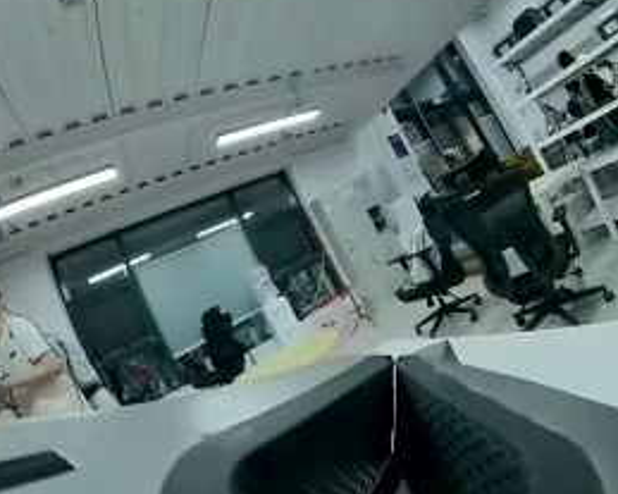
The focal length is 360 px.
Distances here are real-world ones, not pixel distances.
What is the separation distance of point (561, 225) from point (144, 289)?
480.5 cm

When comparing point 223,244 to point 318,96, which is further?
point 223,244

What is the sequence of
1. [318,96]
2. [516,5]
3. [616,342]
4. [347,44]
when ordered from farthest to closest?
1. [516,5]
2. [318,96]
3. [347,44]
4. [616,342]

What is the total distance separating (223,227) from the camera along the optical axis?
202.83 inches

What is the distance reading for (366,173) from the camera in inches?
202.44

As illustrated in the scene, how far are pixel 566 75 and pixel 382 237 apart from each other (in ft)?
10.737

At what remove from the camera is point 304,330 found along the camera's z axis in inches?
189.07

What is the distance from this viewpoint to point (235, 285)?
509.7cm

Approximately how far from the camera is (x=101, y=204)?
463.1 cm

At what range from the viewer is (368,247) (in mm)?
4991

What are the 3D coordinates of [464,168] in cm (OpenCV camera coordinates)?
(75.9, -37.9, 162.7)

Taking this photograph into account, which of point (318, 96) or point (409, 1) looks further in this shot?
point (318, 96)

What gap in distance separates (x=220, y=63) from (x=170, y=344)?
356.8 cm

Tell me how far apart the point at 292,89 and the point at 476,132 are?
9.742ft

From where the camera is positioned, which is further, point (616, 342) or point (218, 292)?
point (218, 292)

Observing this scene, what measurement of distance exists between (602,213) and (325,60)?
3.163 m

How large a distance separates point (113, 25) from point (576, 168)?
3.519m

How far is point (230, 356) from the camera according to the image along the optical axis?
14.805 feet

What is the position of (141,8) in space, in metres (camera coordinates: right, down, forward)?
(-1.146, -1.456, 1.982)

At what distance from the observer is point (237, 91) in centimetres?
347.5

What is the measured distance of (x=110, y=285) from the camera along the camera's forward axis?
476.0cm

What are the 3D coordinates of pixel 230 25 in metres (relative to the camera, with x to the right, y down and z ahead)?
(-0.677, -1.672, 2.496)

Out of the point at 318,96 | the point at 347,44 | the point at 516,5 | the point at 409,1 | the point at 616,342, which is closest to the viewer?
the point at 616,342
